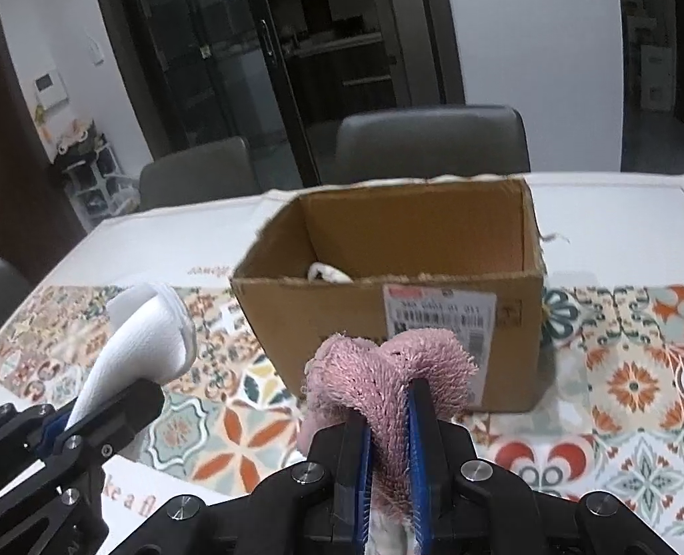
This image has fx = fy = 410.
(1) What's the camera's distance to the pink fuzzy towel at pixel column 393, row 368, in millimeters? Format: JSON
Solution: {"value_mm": 108}
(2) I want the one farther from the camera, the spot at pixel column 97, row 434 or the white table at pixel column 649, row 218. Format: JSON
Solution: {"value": "white table at pixel column 649, row 218"}
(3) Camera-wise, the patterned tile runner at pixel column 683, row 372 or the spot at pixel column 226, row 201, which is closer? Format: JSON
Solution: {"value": "patterned tile runner at pixel column 683, row 372"}
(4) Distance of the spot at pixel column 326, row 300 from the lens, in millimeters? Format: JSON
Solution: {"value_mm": 289}
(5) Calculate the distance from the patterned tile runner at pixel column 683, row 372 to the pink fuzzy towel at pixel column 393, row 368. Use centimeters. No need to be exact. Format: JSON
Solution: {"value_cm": 36}
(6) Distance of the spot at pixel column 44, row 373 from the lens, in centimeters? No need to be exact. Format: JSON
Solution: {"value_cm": 56}
